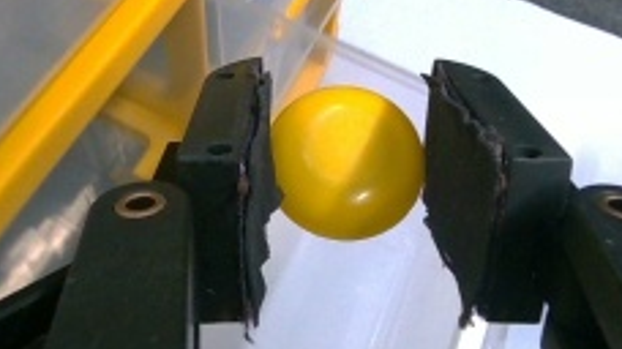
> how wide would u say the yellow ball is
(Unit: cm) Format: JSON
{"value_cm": 2.4}
